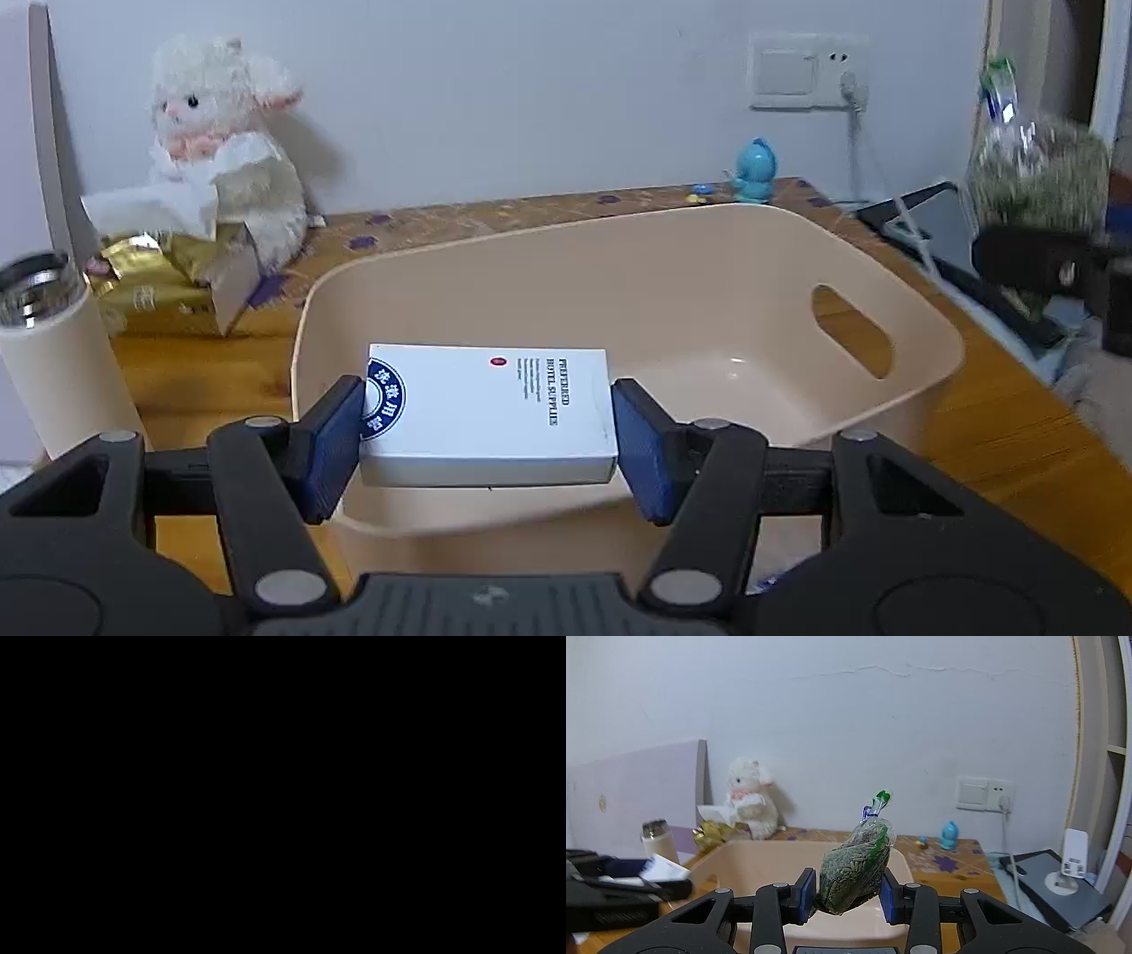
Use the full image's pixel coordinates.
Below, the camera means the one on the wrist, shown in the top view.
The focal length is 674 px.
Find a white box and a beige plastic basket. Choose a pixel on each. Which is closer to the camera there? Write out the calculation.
White box: pixel (488, 413), depth: about 14.5 cm
Beige plastic basket: pixel (930, 353), depth: about 27.4 cm
Comparison: 14.5 < 27.4
Answer: white box
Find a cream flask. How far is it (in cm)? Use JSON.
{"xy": [60, 353], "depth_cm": 29.2}
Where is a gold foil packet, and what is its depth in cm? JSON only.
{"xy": [155, 271], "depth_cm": 51.7}
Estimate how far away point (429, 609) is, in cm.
5.6
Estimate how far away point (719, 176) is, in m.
0.771
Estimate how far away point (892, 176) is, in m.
0.798
